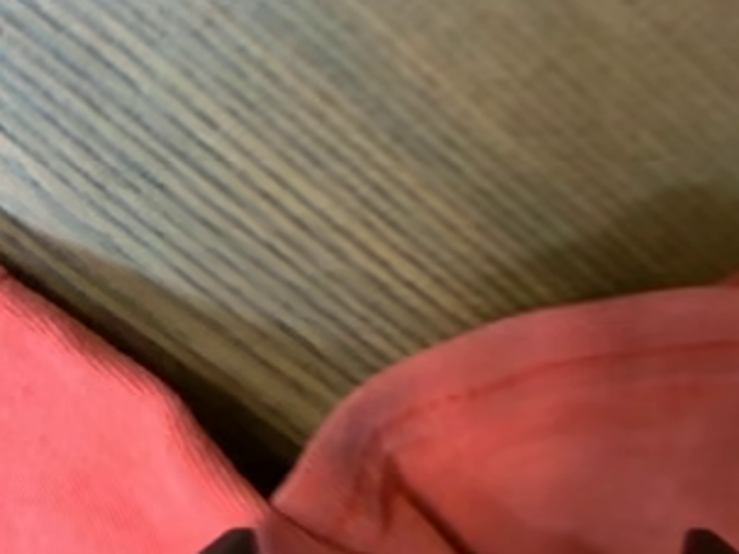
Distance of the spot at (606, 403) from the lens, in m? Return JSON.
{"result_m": 0.114}
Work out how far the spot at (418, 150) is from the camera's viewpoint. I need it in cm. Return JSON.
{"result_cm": 11.5}
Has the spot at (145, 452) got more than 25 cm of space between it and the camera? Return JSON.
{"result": false}
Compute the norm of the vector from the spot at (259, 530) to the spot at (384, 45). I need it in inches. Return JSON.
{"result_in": 2.9}
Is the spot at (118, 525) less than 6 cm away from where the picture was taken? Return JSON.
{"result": false}
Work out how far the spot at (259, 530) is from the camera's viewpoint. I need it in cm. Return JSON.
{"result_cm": 12.1}
